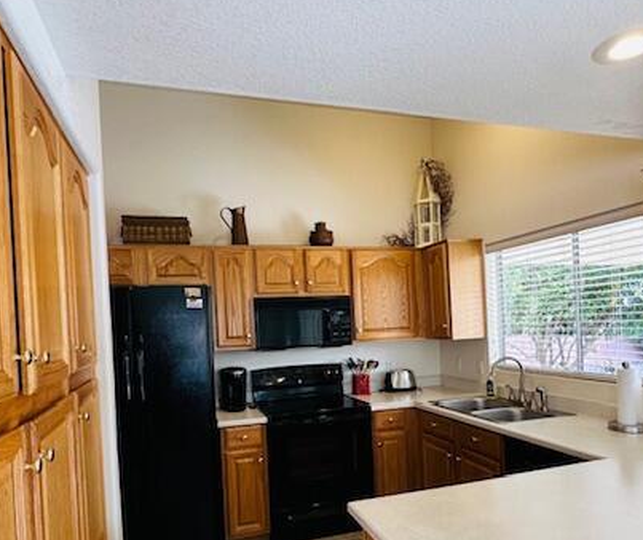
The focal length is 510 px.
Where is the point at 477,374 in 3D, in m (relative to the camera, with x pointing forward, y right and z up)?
(3.85, 1.24, -0.83)

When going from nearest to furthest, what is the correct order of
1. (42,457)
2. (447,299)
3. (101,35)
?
(42,457) → (101,35) → (447,299)

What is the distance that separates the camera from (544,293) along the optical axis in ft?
10.5

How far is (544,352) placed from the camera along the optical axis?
10.4 ft

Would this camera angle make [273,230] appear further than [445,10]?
Yes

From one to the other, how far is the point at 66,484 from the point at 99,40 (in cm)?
112

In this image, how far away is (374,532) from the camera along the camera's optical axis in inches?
51.8

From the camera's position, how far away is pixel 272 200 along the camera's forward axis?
424cm

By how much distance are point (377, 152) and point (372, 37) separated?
321 centimetres

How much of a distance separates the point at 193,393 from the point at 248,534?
3.38 ft

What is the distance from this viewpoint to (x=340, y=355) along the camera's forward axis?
13.7 feet

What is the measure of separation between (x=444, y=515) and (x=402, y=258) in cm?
284

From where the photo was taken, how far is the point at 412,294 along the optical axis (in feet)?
13.3

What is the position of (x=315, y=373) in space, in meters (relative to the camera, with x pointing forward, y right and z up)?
(4.04, -0.04, -0.83)

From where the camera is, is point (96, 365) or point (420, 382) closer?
point (96, 365)

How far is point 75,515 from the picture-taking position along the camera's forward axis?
4.67 feet

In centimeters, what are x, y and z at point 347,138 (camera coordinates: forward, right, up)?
(445, 24, 108)

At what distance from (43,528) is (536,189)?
308 cm

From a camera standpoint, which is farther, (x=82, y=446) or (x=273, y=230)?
(x=273, y=230)

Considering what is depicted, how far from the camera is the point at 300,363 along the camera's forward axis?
407 cm

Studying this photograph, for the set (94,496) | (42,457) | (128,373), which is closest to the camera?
(42,457)

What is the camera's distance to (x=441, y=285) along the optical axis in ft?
12.5

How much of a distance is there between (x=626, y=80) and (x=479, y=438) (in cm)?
193
